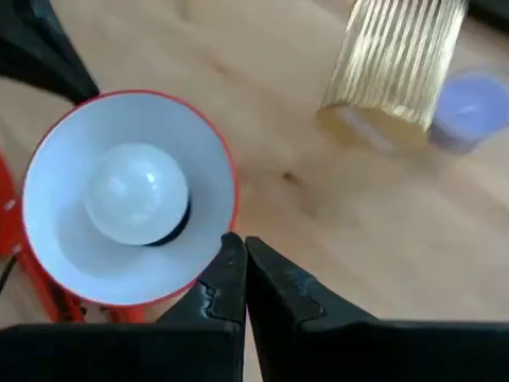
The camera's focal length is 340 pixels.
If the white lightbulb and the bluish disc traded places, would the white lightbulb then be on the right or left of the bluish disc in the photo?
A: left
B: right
B
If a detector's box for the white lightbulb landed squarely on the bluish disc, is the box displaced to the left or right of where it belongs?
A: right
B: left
A
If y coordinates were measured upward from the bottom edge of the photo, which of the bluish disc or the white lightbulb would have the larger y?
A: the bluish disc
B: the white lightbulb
A
